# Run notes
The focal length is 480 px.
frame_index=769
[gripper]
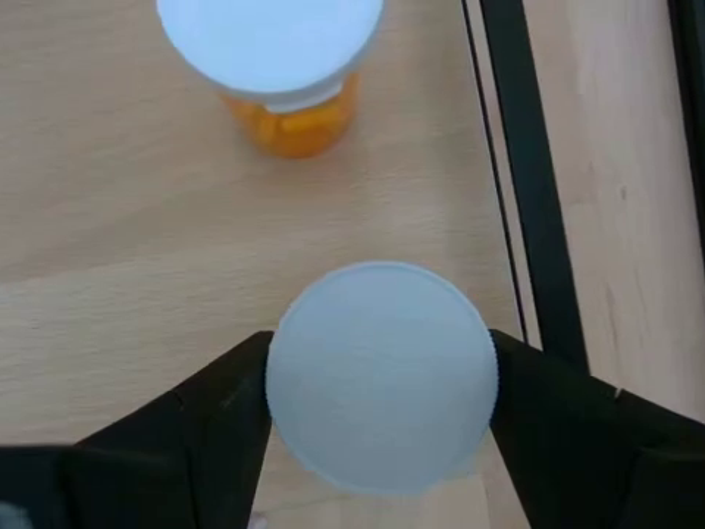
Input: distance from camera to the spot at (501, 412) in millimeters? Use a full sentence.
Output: The spot at (501, 412) has a depth from the camera of 94 millimetres.
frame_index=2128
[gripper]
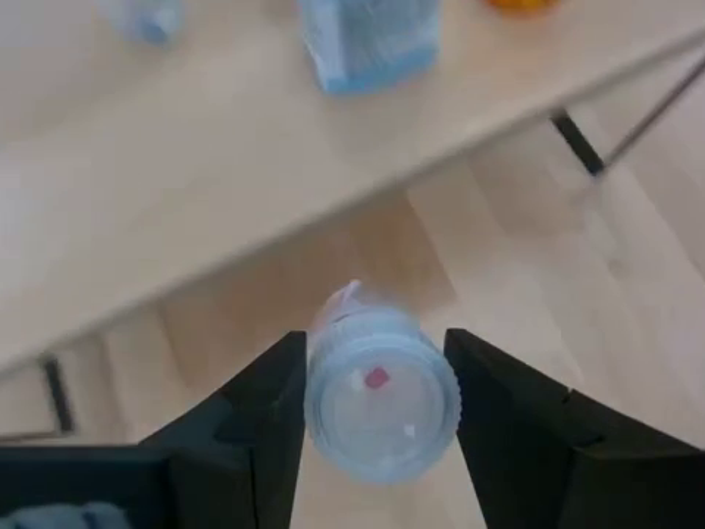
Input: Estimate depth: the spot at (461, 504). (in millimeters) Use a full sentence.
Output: The spot at (461, 504) appears at a camera distance of 275 millimetres.
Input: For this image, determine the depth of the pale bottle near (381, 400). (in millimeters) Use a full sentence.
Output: The depth at the pale bottle near (381, 400) is 94 millimetres.
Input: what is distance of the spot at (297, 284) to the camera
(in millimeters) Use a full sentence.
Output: Seen from the camera, the spot at (297, 284) lies at a depth of 321 millimetres.
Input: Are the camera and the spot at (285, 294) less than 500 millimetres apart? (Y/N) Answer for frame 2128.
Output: Y
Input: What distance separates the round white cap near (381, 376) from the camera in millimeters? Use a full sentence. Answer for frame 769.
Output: The depth of the round white cap near (381, 376) is 86 millimetres.
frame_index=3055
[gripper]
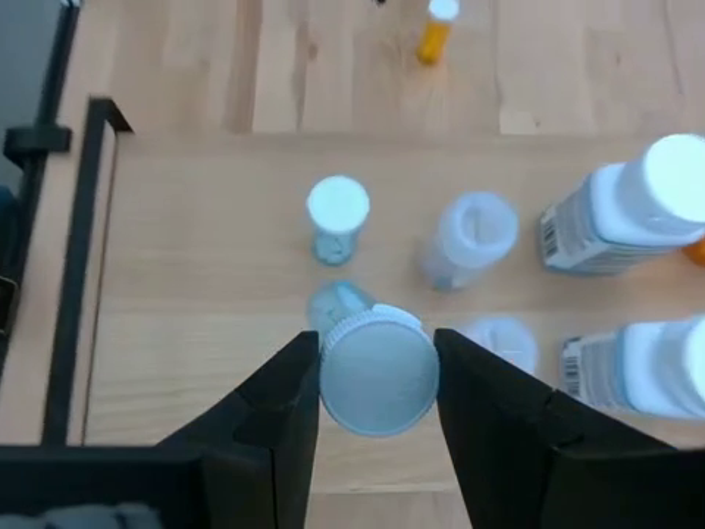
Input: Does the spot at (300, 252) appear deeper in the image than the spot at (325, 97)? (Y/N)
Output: N
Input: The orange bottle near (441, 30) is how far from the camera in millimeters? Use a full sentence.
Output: From the viewpoint of this photo, the orange bottle near (441, 30) is 418 millimetres away.
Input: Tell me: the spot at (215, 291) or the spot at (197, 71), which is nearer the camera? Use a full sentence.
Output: Between the spot at (215, 291) and the spot at (197, 71), the one more in the foreground is the spot at (215, 291).
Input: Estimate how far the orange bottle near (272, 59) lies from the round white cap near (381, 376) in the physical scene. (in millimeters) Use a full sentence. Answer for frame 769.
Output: The vector from the round white cap near (381, 376) to the orange bottle near (272, 59) has a length of 62 millimetres.
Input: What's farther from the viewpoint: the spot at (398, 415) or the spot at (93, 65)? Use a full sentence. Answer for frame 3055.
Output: Of the spot at (398, 415) and the spot at (93, 65), the camera is farther from the spot at (93, 65).
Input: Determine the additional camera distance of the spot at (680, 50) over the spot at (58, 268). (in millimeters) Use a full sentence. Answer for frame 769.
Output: The depth offset of the spot at (680, 50) relative to the spot at (58, 268) is 158 millimetres.
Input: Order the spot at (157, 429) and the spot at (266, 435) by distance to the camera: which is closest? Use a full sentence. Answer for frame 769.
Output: Comparing how far the spot at (157, 429) and the spot at (266, 435) are from the camera, the nearer is the spot at (157, 429).
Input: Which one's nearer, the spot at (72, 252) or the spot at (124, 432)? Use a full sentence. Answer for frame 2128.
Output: Of the spot at (124, 432) and the spot at (72, 252), the one nearer the lens is the spot at (72, 252).
